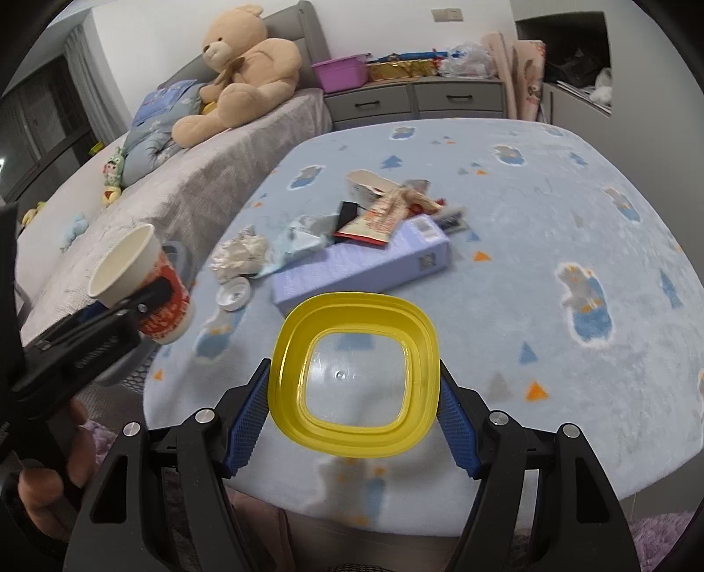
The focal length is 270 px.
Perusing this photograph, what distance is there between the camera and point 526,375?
0.151 metres

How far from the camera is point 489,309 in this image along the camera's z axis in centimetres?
19.2

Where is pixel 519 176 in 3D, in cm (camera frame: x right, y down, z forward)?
(23.1, -16.3, 29.5)

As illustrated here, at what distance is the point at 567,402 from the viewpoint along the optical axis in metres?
0.128

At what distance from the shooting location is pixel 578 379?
13.4cm

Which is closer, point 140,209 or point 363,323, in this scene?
point 363,323

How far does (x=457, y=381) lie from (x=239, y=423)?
0.464 feet

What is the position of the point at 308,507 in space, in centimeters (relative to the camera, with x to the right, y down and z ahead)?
(-2.8, 13.6, 13.2)

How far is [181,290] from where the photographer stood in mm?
183

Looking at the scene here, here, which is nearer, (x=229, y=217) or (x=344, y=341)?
(x=344, y=341)

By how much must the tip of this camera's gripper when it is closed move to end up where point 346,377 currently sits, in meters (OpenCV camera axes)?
(-0.006, 0.023, 0.058)

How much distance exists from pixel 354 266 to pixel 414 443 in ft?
0.481

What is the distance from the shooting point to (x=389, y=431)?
9.4 centimetres

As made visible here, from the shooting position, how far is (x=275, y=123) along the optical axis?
84.9 centimetres

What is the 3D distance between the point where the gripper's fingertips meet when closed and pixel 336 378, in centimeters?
6.5

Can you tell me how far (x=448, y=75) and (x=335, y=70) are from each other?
567 mm

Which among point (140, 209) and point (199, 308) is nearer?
point (199, 308)

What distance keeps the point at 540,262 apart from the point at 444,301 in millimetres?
105

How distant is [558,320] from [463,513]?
155mm

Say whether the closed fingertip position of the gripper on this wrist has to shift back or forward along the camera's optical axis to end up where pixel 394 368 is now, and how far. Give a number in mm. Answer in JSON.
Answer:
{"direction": "forward", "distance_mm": 54}

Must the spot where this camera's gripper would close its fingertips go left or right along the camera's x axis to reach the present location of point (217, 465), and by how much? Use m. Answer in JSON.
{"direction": "left", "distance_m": 0.038}

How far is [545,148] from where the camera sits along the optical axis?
1.118ft

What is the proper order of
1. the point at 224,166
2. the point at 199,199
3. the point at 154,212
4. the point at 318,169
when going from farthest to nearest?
the point at 224,166 > the point at 199,199 > the point at 154,212 > the point at 318,169

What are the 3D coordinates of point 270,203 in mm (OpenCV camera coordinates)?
(-130, -144, 396)

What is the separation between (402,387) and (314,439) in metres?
0.091

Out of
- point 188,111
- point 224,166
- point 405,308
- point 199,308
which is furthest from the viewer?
point 188,111

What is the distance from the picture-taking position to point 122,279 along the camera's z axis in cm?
12.4
